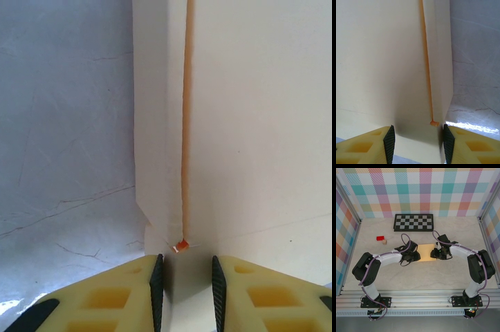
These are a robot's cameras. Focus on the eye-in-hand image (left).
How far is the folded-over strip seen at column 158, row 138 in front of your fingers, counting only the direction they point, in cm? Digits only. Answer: 0.9
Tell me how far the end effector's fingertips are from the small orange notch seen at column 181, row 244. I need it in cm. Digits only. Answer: 1.3
